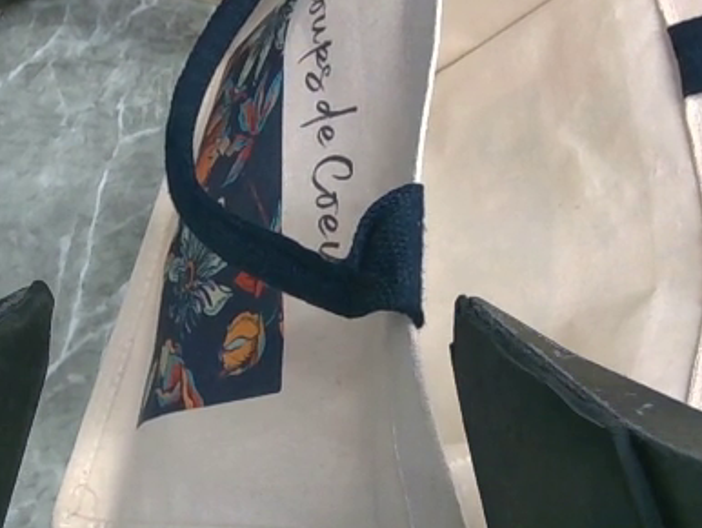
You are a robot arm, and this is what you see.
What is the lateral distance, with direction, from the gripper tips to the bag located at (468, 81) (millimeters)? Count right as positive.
121

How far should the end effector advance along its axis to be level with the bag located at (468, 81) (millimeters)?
273

